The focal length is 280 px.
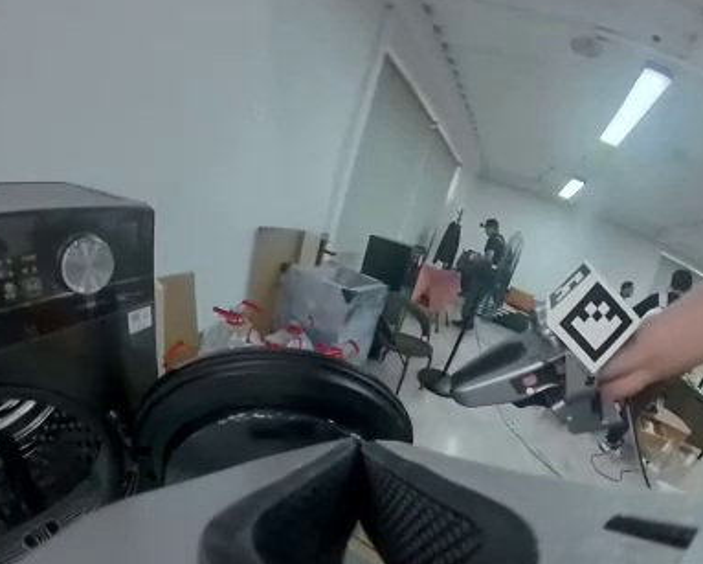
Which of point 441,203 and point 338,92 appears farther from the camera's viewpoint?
point 441,203

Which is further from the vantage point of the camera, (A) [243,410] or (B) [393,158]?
(B) [393,158]

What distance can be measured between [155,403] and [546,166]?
227.36 inches

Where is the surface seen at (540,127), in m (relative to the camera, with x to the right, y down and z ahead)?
(2.446, -2.079, 3.004)

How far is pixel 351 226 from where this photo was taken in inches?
100.70

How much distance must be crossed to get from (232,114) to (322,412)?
1.30m

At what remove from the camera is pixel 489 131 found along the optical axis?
153.03 inches

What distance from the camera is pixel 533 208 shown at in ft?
16.89

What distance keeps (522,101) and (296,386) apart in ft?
12.50

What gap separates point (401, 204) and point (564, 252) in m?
4.00

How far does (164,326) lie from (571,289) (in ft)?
4.42

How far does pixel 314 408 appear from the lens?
1.117 ft

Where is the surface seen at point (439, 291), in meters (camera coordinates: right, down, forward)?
(1.208, 0.116, 3.700)

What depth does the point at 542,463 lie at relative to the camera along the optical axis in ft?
5.20

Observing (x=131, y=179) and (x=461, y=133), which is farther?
(x=461, y=133)

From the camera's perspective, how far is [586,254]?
4.61m

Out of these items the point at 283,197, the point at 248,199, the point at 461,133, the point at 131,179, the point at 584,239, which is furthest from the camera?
the point at 584,239

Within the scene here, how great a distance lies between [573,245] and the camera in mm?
4748

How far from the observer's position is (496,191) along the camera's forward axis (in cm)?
550.1

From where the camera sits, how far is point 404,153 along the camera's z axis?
298.1cm

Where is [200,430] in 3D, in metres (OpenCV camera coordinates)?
(-0.199, 0.191, 0.308)

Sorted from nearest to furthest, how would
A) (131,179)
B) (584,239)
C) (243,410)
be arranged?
(243,410) < (131,179) < (584,239)

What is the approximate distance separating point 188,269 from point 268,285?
552 mm
